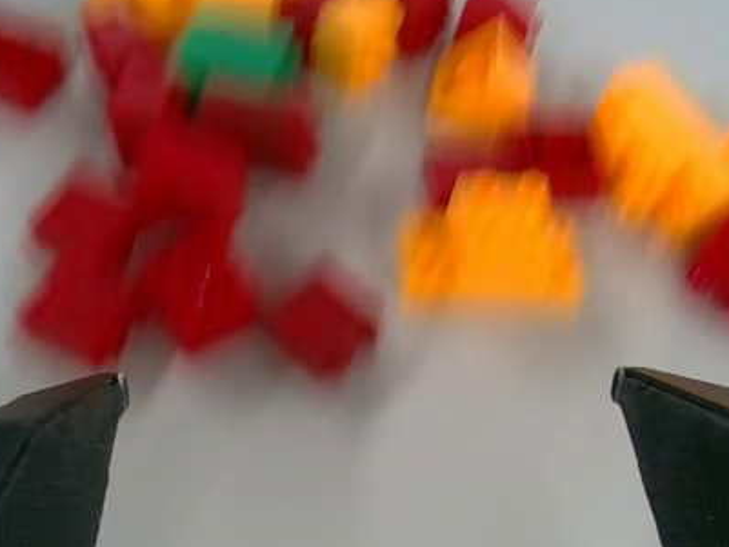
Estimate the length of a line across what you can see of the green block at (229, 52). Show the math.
Physical size ≈ 4.4 cm
Endpoints: (174, 60), (295, 44)
Apparent size = √((295 − 174)² + (60 − 44)²) = 122 px
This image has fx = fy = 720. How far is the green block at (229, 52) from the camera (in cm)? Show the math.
Depth = focal length × physical size ÷ apparent size = 720 × 4.4 ÷ 122 = 26.0 cm
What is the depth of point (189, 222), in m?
0.228
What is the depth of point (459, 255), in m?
0.226
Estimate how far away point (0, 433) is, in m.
0.072
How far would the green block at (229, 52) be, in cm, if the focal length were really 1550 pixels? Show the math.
Depth = focal length × physical size ÷ apparent size = 1550 × 4.4 ÷ 122 = 55.9 cm
